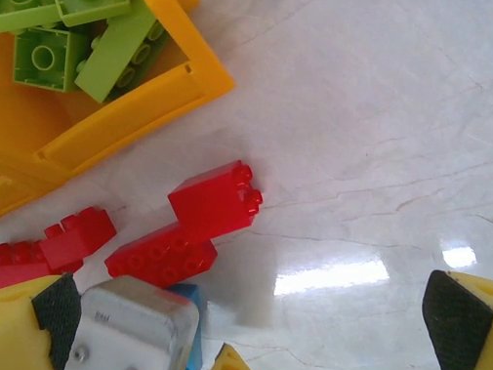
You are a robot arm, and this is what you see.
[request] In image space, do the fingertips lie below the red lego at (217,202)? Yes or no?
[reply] yes
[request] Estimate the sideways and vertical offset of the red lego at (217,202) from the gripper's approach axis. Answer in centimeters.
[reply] left 1.7 centimeters / down 4.5 centimeters
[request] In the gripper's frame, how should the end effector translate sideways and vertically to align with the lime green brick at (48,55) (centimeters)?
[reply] left 10.9 centimeters / up 2.7 centimeters
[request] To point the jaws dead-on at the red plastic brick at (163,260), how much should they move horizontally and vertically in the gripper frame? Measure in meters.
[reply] left 0.051 meters / down 0.090 meters
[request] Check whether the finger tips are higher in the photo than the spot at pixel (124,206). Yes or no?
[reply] no
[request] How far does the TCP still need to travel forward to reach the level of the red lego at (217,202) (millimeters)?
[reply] 105 millimeters
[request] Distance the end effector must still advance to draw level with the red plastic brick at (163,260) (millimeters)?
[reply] 111 millimeters
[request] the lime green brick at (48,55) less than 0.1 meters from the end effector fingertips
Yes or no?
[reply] no
